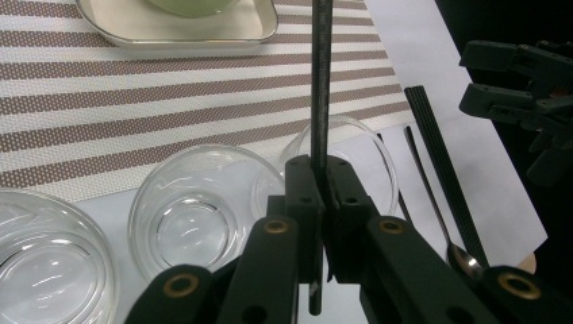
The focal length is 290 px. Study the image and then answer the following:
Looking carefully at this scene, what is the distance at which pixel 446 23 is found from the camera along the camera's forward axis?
1.566 ft

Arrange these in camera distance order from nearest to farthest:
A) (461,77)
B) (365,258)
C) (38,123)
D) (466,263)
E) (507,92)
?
1. (365,258)
2. (38,123)
3. (507,92)
4. (466,263)
5. (461,77)

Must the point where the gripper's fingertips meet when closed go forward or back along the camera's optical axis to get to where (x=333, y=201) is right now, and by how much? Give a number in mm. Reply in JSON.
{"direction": "back", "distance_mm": 29}

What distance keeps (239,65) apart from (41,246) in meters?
0.19

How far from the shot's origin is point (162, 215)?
0.19 m

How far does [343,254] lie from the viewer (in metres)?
0.08

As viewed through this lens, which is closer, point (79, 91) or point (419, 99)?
point (79, 91)

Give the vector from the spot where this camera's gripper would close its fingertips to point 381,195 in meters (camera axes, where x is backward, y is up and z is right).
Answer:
(-0.175, -0.025, 0.084)

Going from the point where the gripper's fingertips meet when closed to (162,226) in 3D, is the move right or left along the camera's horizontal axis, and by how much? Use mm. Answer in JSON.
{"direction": "left", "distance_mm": 91}

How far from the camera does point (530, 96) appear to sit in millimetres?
202

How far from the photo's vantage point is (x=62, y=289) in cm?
16.0

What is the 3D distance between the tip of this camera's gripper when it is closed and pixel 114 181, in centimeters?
14.1

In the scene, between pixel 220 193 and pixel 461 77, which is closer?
pixel 220 193

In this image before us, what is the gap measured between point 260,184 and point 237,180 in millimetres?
18

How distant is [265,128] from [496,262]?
314 millimetres

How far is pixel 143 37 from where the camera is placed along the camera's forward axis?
21.9cm

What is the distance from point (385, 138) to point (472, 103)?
10.2 centimetres

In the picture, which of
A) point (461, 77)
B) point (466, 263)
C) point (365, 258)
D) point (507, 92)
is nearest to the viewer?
point (365, 258)

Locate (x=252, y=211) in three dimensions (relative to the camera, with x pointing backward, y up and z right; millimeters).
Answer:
(-219, -36, -26)

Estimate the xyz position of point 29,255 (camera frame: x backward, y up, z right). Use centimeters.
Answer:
(-15.8, -5.1, -14.0)

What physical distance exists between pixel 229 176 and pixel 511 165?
41.5 centimetres

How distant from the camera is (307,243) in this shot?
82 mm

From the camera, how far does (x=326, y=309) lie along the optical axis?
22.8 cm

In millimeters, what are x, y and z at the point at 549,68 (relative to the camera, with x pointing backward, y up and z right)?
(-244, 79, 220)

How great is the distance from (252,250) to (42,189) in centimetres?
17.1

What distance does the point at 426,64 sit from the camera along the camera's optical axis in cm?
38.9

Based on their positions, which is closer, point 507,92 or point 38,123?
point 38,123
